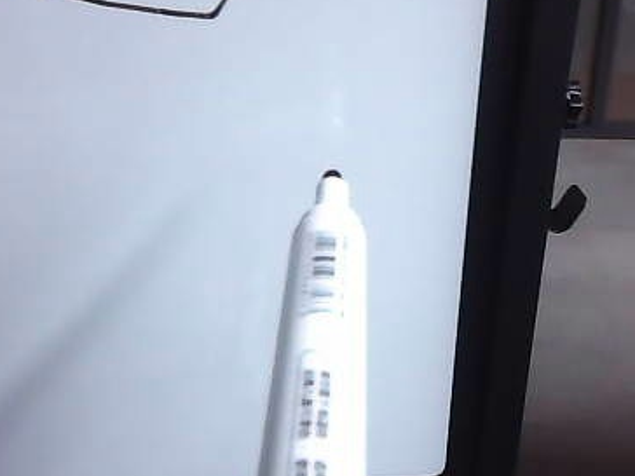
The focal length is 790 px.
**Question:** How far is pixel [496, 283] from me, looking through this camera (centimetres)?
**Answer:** 38.9 centimetres

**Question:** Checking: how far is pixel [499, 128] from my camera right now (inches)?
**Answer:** 14.2 inches

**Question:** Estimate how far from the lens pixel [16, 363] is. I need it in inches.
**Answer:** 16.1 inches

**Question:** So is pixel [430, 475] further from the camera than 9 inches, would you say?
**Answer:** yes

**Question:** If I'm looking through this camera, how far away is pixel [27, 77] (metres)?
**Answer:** 0.355 metres

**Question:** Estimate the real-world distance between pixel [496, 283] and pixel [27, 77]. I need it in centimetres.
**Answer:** 23.4 centimetres

